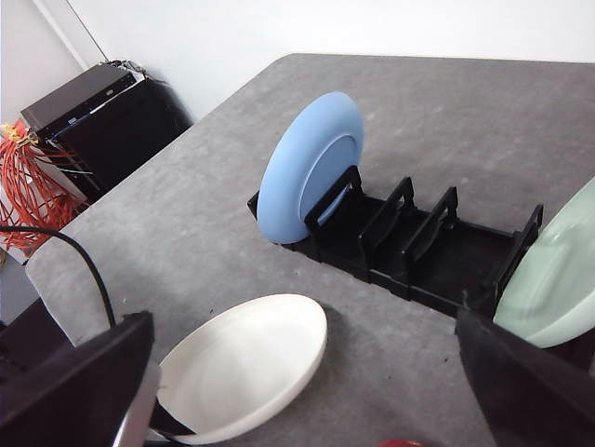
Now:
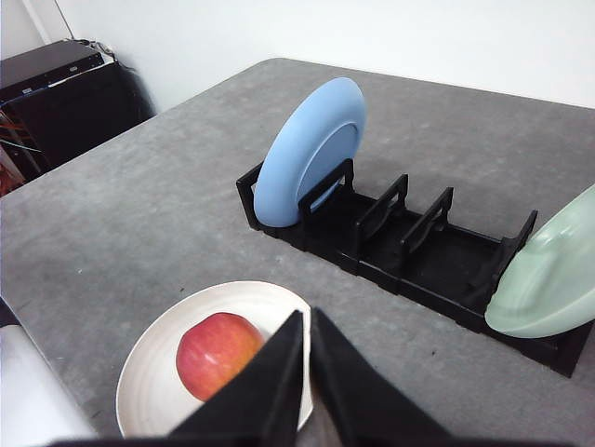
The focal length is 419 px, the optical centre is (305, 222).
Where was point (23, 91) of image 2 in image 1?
[69, 122]
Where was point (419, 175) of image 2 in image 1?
[433, 167]
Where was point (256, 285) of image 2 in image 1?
[274, 303]
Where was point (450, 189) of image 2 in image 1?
[453, 189]
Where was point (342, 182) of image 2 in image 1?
[351, 188]
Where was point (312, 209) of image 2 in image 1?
[321, 221]
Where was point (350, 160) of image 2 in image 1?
[354, 167]
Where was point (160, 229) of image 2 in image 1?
[190, 252]
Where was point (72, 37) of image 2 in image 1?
[106, 59]
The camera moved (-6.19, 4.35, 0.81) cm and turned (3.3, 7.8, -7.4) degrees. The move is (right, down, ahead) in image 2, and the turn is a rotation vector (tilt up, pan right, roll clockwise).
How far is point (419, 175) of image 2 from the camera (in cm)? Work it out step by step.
Match in image 1: (433, 167)
Lens distortion: small
Without the rotation = (433, 167) rotated by (-3.3, -7.8, 7.4) degrees = (377, 205)
Disparity in x = 377 - 419 = -42 px
Pixels from centre = 377 - 305 = 72 px
Depth = (focal length * move right - pixels from centre * move ahead) / disparity = (419 * (-6.19) - 72 * 0.81) / (-42) = (-2593.61 - 58.32) / (-42) = -2651.93 / (-42) = 63.1 cm
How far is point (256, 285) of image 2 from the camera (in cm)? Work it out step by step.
Match in image 1: (274, 303)
Lens distortion: small
Without the rotation = (274, 303) rotated by (-3.3, -7.8, 7.4) degrees = (203, 322)
Disparity in x = 203 - 256 = -53 px
Pixels from centre = 203 - 305 = -102 px
Depth = (focal length * move right - pixels from centre * move ahead) / disparity = (419 * (-6.19) - (-102) * 0.81) / (-53) = (-2593.61 - (-82.62)) / (-53) = -2510.99 / (-53) = 47.4 cm
